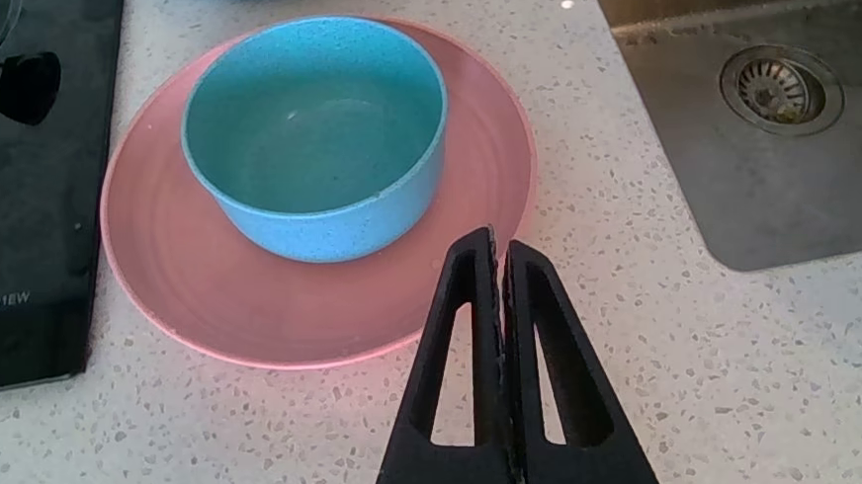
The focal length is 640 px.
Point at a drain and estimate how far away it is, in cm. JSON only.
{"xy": [781, 87], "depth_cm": 55.9}
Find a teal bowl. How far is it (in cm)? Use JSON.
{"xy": [315, 107], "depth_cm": 27.4}
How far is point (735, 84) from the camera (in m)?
0.56
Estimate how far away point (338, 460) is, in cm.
22.4
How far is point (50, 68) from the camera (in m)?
0.31
